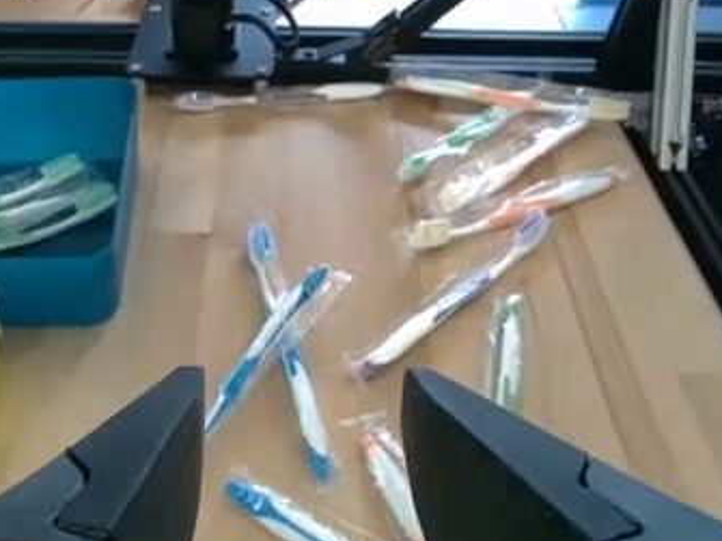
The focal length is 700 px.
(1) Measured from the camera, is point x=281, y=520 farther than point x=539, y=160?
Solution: No.
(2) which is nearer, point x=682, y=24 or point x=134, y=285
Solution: Point x=134, y=285.
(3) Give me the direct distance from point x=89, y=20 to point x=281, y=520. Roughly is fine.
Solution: Roughly 54 cm.
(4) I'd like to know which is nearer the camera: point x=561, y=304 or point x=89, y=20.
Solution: Point x=561, y=304.
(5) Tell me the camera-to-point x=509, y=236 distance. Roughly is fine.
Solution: Roughly 51 cm.
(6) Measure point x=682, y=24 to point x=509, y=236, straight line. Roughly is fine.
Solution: Roughly 23 cm.
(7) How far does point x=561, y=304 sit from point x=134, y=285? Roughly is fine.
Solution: Roughly 27 cm.
